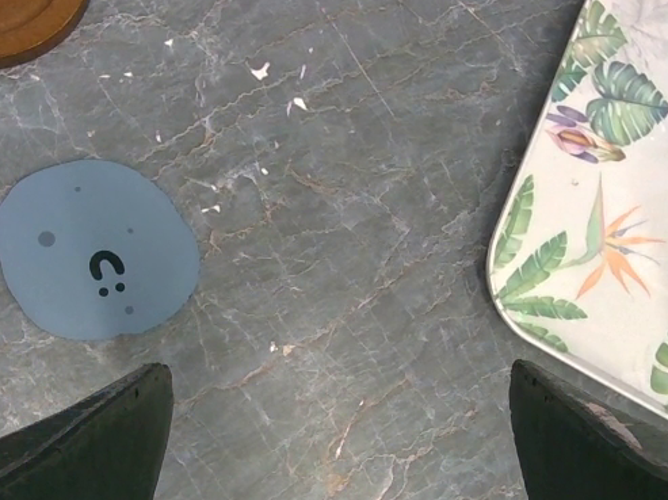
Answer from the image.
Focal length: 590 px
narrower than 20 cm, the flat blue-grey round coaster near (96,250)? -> Yes.
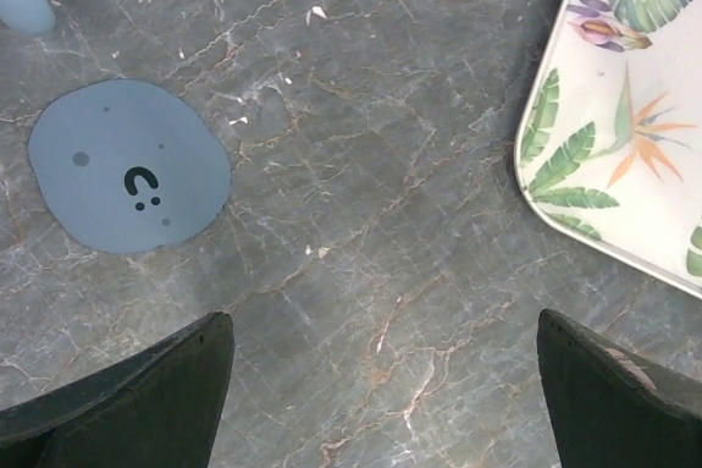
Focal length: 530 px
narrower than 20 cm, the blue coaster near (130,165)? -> Yes.
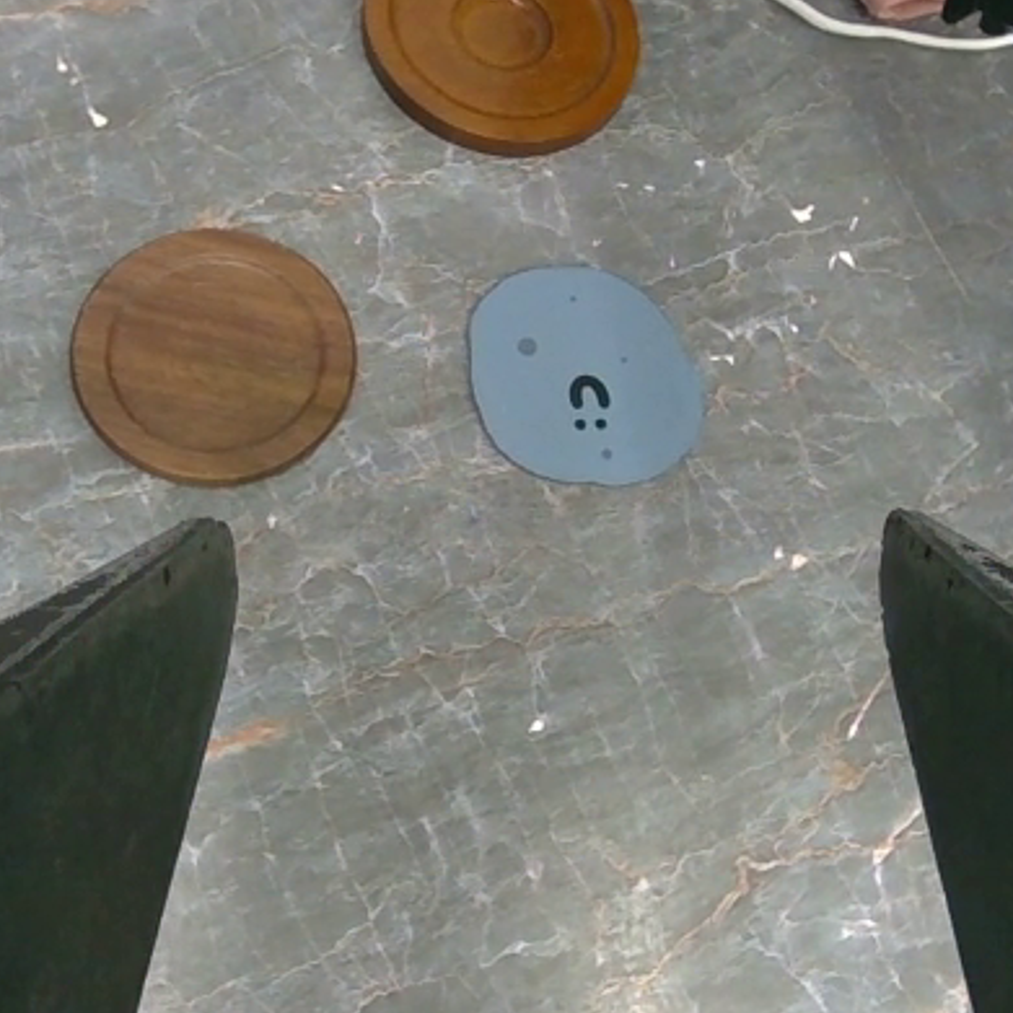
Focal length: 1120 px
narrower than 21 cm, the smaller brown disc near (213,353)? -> Yes.
